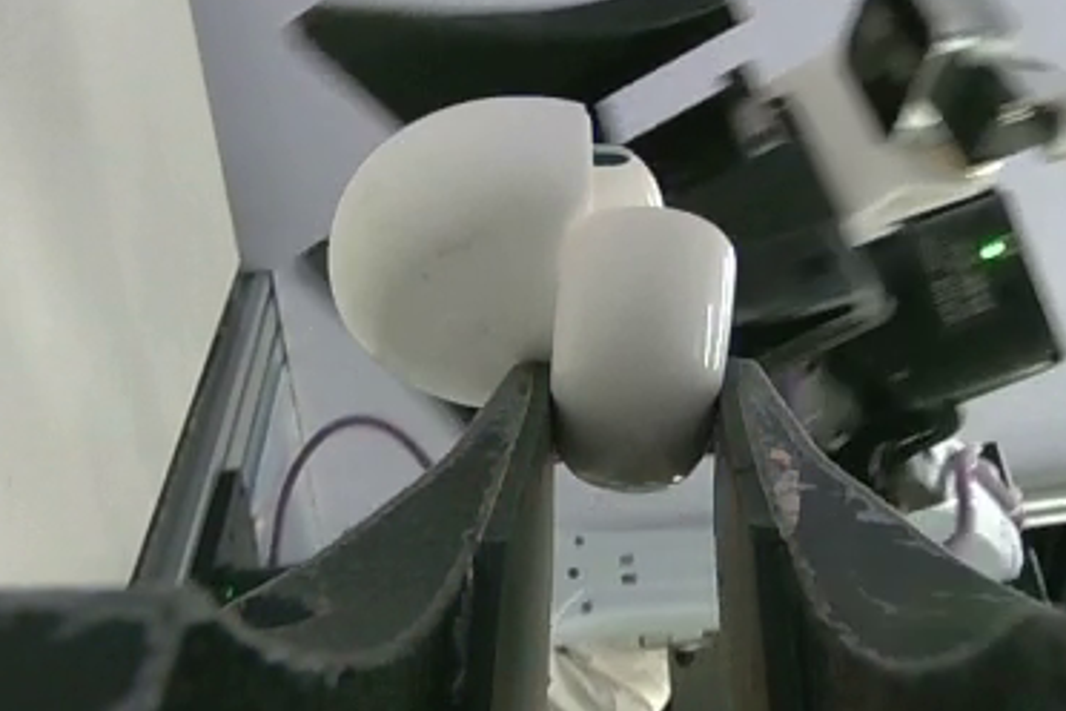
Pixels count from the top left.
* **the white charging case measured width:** 2.0 centimetres
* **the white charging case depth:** 12.8 centimetres
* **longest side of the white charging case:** 3.3 centimetres
